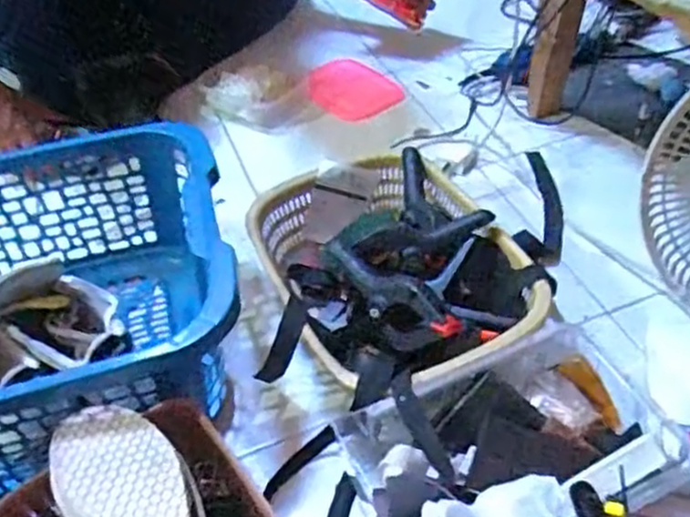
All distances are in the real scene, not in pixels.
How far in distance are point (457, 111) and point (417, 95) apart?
8.2 centimetres

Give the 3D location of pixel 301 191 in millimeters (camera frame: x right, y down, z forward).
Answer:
(-53, -82, 862)

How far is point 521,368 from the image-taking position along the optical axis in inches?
26.32

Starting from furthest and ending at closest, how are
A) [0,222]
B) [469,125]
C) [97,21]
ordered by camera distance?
[97,21] > [469,125] > [0,222]

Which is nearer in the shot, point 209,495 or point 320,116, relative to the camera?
point 209,495

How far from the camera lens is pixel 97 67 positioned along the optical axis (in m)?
1.179

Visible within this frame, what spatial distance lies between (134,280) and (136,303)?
0.036m

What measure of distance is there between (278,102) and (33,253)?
1.416 feet

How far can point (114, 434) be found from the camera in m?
0.582

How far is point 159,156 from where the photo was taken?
0.832m

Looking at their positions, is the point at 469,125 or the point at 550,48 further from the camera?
the point at 469,125

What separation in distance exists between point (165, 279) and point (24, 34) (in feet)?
1.586

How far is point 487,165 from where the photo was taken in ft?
3.143

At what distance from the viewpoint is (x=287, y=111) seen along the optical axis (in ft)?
3.619

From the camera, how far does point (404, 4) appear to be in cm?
113.7

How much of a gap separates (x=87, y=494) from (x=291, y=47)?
89.3 cm

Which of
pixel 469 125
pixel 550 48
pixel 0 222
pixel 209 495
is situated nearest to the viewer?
pixel 209 495

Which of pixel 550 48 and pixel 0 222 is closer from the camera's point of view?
pixel 0 222

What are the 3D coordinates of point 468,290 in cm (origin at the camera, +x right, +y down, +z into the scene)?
(13.8, 3.6, 79.5)

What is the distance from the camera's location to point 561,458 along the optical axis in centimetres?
58.1

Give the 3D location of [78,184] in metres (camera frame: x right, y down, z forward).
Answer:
(-0.316, -0.088, 0.840)

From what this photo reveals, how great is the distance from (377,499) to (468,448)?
0.097m

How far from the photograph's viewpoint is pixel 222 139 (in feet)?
3.672
